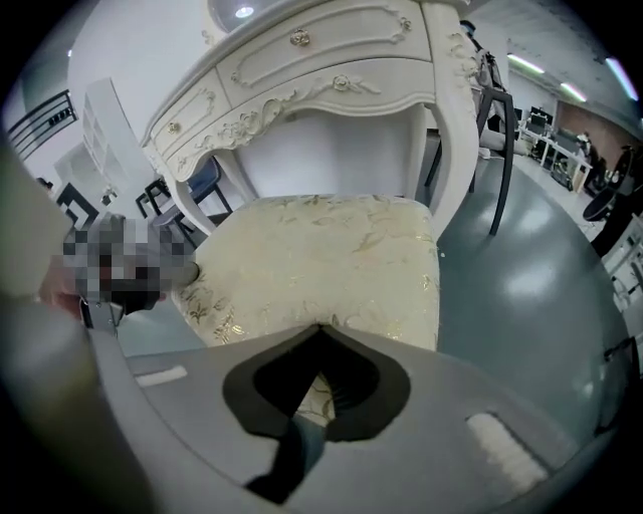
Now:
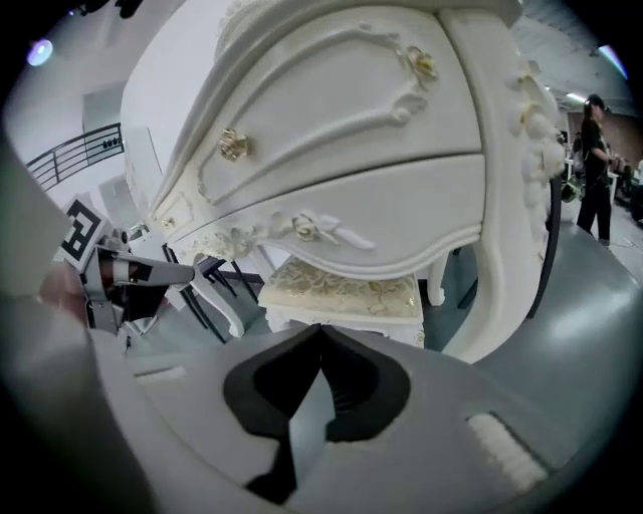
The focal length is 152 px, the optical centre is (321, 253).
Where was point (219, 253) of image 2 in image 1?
[239, 135]
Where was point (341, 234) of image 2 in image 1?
[363, 85]
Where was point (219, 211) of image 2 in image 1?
[254, 91]
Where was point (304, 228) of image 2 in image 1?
[343, 81]
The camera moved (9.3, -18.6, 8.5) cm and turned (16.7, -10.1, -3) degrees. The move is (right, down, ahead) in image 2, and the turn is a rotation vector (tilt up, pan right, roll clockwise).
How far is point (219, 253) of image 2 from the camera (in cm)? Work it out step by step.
Match in image 1: (239, 135)
Lens distortion: too large to triangulate
Estimated depth ~ 28.5 cm
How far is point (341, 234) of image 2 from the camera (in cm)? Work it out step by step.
Match in image 1: (363, 85)
Lens distortion: too large to triangulate
Estimated depth ~ 12.7 cm
